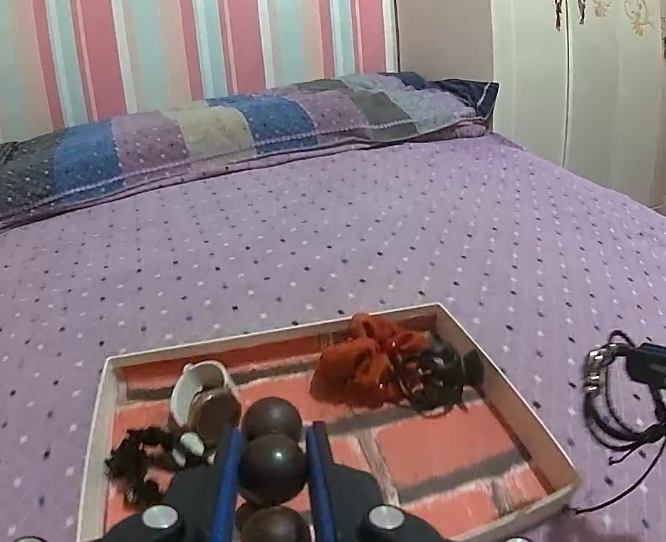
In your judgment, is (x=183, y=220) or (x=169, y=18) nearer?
(x=183, y=220)

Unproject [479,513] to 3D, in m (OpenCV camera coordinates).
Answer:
(0.108, 0.164, 0.261)

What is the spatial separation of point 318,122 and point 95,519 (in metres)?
1.056

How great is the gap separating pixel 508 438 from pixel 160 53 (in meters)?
1.617

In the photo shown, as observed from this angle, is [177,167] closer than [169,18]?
Yes

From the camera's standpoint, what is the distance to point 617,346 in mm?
217

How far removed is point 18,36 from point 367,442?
171.3cm

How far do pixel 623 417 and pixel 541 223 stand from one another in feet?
1.455

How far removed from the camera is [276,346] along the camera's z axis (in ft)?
1.332

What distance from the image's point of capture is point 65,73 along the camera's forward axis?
1.265 metres

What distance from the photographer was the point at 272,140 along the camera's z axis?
1060 millimetres

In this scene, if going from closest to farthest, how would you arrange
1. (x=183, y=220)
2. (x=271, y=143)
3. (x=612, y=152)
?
(x=183, y=220)
(x=271, y=143)
(x=612, y=152)

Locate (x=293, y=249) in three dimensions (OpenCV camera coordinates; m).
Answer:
(-0.055, -0.030, 0.624)

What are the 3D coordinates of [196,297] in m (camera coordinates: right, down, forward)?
(-0.164, 0.030, 0.513)

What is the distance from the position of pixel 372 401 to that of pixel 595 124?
174.1cm

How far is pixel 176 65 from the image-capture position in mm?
1434

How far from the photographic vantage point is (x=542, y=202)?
2.626ft

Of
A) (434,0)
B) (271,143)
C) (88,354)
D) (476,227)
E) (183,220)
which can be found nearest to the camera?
(88,354)

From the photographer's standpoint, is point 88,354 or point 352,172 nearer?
point 88,354

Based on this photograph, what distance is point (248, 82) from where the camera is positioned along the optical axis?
1.574m

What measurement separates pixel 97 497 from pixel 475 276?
1.610ft

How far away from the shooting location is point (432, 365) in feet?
1.144

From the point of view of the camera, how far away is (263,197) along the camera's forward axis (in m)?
0.849
